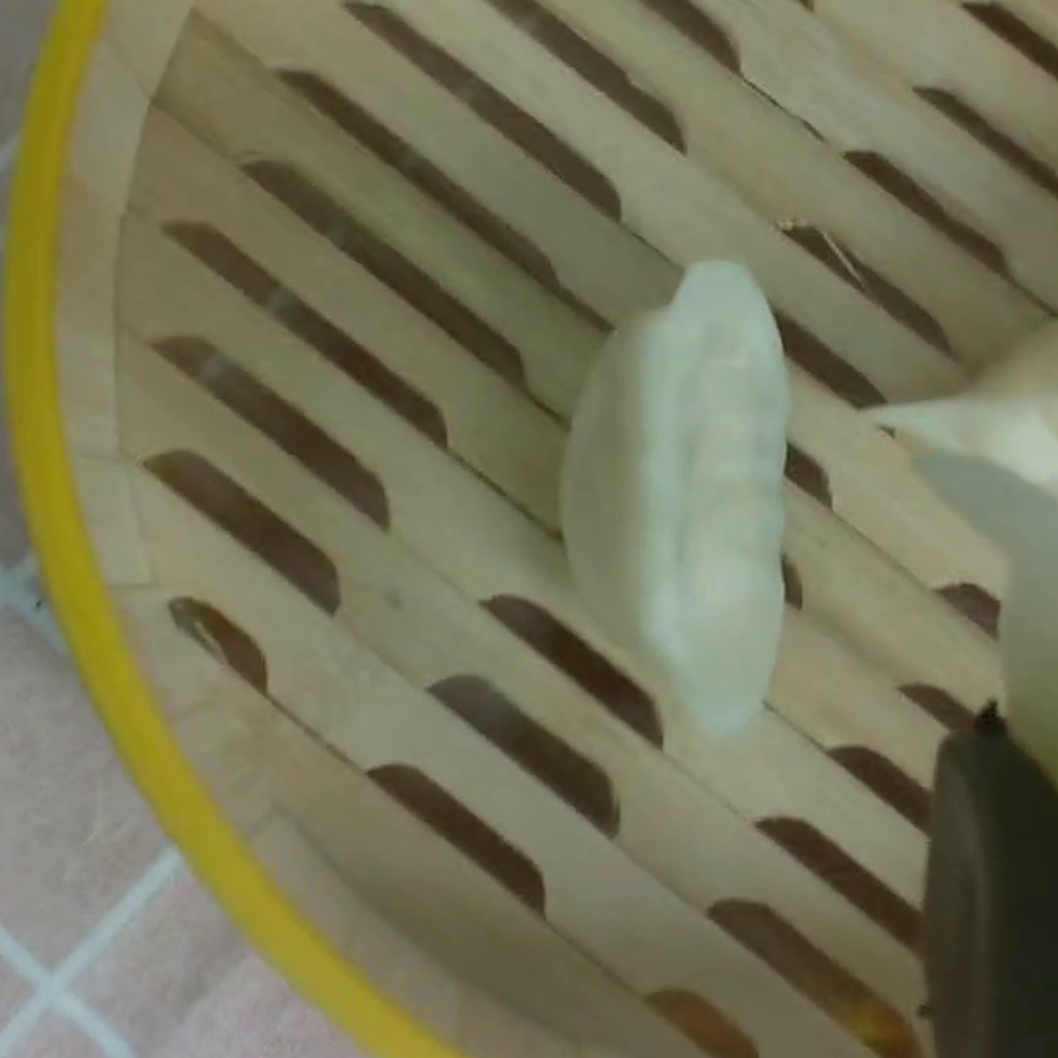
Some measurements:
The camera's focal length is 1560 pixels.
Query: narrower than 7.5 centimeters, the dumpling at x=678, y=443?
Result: yes
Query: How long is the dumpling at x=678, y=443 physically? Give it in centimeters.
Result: 5.5
